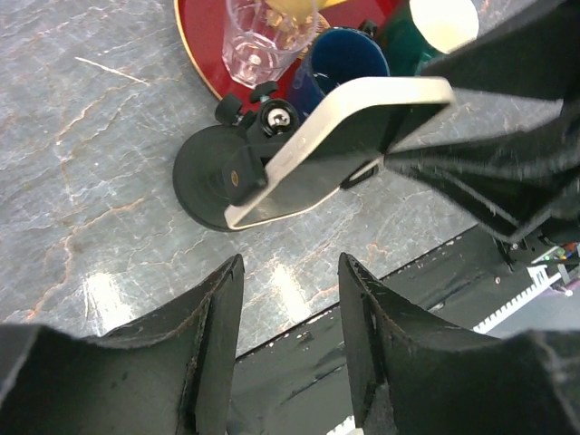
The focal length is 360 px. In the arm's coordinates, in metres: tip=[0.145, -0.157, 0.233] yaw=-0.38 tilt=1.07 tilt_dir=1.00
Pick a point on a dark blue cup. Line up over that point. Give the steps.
Dark blue cup: at (343, 54)
Going straight down, the gripper lands at: (222, 270)
Offset right in the picture ≈ 0.110 m
Offset up in the picture ≈ 0.223 m
Picture right, in the arm's axes = (cos(yaw), sin(yaw)) = (cos(-0.38), sin(-0.38)) = (0.929, -0.371)
Picture up, in the arm's axes = (-sin(yaw), cos(yaw)) = (0.371, 0.929)
Move = offset right * picture right + offset up * picture up = 0.110 * (0.929, -0.371) + 0.223 * (0.371, 0.929) = (0.185, 0.166) m
Goal = tip + move = (0.145, -0.157) + (0.185, 0.166) = (0.330, 0.009) m
Length of the move = sqrt(0.185^2 + 0.166^2) = 0.249 m
Already lined up (within 0.02 m)? 0.249 >= 0.02, so no
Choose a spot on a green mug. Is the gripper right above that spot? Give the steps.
Green mug: at (423, 29)
Going straight down, the gripper lands at: (222, 270)
Offset right in the picture ≈ 0.168 m
Offset up in the picture ≈ 0.226 m
Picture right, in the arm's axes = (cos(yaw), sin(yaw)) = (cos(-0.38), sin(-0.38)) = (0.929, -0.371)
Picture up, in the arm's axes = (-sin(yaw), cos(yaw)) = (0.371, 0.929)
Move = offset right * picture right + offset up * picture up = 0.168 * (0.929, -0.371) + 0.226 * (0.371, 0.929) = (0.240, 0.148) m
Goal = tip + move = (0.145, -0.157) + (0.240, 0.148) = (0.385, -0.009) m
Length of the move = sqrt(0.240^2 + 0.148^2) = 0.282 m
Lined up (within 0.02 m)? 0.282 >= 0.02, so no
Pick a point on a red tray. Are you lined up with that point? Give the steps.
Red tray: at (200, 17)
Going straight down, the gripper lands at: (222, 270)
Offset right in the picture ≈ -0.033 m
Offset up in the picture ≈ 0.270 m
Picture right, in the arm's axes = (cos(yaw), sin(yaw)) = (cos(-0.38), sin(-0.38)) = (0.929, -0.371)
Picture up, in the arm's axes = (-sin(yaw), cos(yaw)) = (0.371, 0.929)
Move = offset right * picture right + offset up * picture up = -0.033 * (0.929, -0.371) + 0.270 * (0.371, 0.929) = (0.070, 0.263) m
Goal = tip + move = (0.145, -0.157) + (0.070, 0.263) = (0.215, 0.106) m
Length of the move = sqrt(0.070^2 + 0.263^2) = 0.272 m
Lined up (within 0.02 m)? 0.272 >= 0.02, so no
